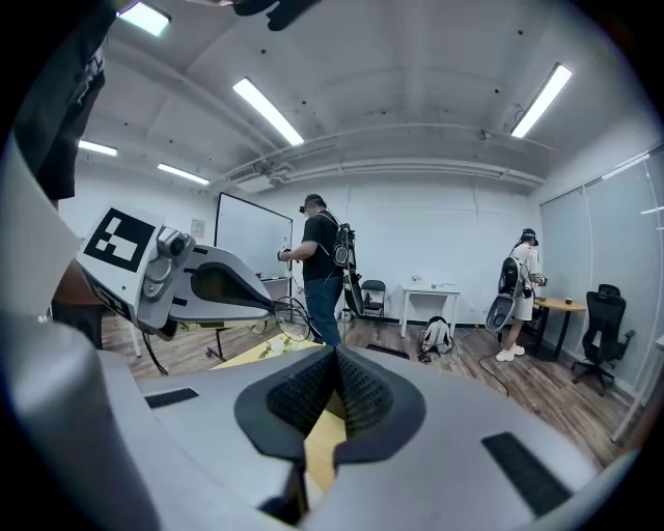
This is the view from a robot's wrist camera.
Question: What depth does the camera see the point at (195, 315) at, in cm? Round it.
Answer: 12 centimeters

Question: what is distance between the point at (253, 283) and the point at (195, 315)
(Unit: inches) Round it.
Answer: 3 inches

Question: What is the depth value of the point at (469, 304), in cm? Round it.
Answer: 235 centimeters

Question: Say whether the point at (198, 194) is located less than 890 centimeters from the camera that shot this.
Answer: Yes

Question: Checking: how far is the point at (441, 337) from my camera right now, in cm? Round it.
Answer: 171 centimeters

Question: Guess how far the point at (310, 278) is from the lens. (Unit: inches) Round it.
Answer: 51 inches

